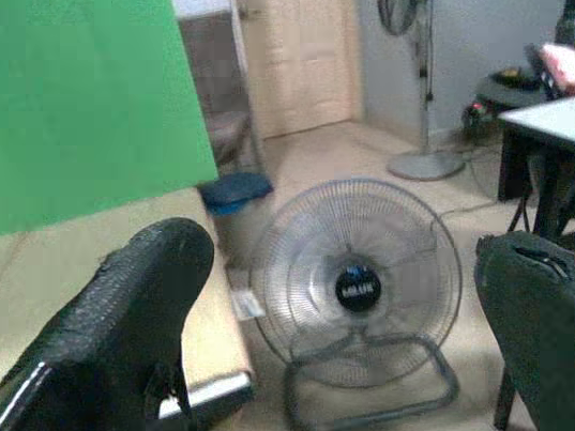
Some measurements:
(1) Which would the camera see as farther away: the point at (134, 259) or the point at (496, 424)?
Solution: Looks like the point at (496, 424).
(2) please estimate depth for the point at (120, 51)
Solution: It's roughly 50.6cm from the lens.
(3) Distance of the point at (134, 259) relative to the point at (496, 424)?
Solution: Around 101.3cm.
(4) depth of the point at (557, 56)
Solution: Maybe 101.9cm.
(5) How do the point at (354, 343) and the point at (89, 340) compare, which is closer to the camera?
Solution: The point at (89, 340).
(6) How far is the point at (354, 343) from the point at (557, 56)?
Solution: About 83.5cm.
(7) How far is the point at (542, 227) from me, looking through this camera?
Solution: About 71.8cm from the camera.
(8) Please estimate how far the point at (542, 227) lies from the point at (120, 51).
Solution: ~68.9cm
